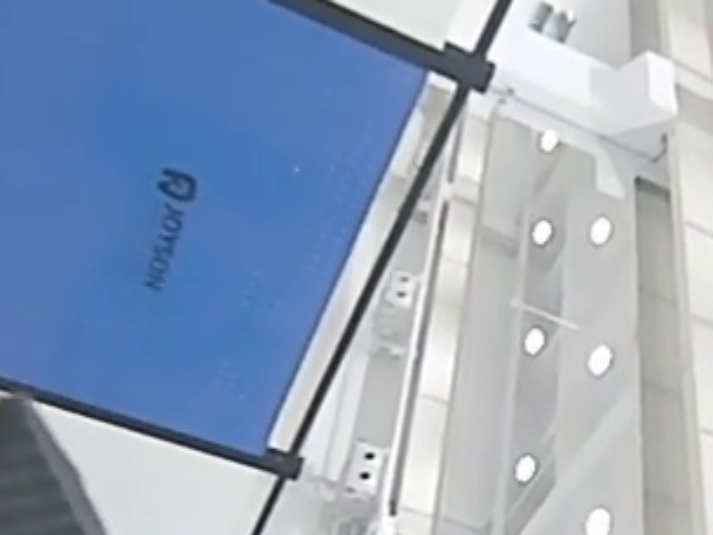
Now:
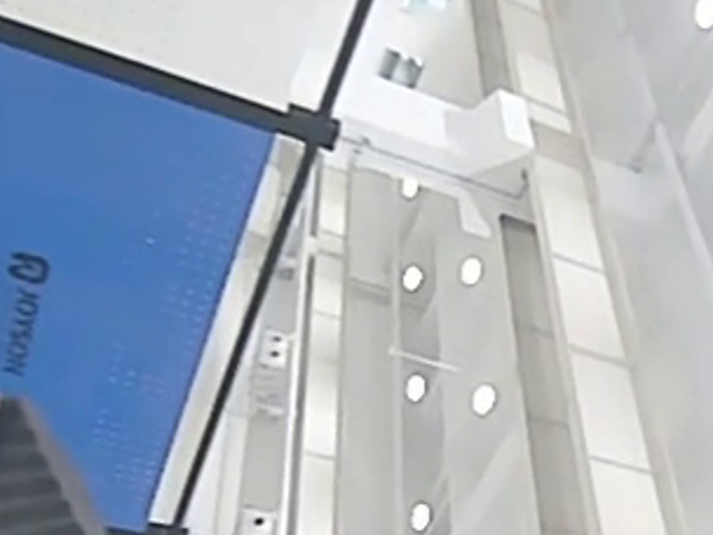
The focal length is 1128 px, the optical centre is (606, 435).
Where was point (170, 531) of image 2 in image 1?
[286, 458]
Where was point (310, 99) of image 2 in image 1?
[466, 40]
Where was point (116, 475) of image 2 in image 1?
[242, 398]
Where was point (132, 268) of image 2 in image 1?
[272, 195]
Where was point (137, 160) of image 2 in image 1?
[287, 87]
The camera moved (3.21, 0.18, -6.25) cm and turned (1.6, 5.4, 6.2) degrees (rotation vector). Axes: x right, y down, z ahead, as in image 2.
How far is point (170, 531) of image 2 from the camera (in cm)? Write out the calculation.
Same point in image 1: (286, 458)
Lens distortion: too large to triangulate
Depth by eye ≈ 330.1 cm
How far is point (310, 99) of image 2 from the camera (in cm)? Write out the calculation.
Same point in image 1: (466, 40)
Lens distortion: small
Without the rotation = (466, 40) rotated by (-1.6, -5.4, -6.2) degrees = (318, 92)
Disparity in x = 318 - 310 = 8 px, too small to triangulate
Depth by eye ≈ 246.5 cm
